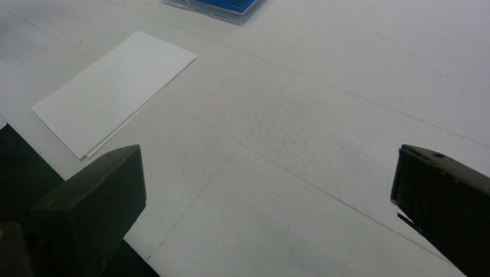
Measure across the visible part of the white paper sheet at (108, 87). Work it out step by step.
Actual span ≈ 14.8 cm
Edges: (58, 135), (159, 40)
Apparent span = sqrt((159 - 58)^2 + (135 - 40)^2) = 139 px
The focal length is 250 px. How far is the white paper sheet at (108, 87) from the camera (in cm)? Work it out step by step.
Depth = focal length * actual span / apparent span = 250 * 14.8 / 139 = 26.6 cm
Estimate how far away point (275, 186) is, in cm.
18.5
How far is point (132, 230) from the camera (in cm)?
18.1
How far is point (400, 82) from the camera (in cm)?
22.1
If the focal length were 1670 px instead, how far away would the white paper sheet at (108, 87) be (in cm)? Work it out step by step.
Depth = focal length * actual span / apparent span = 1670 * 14.8 / 139 = 177.8 cm
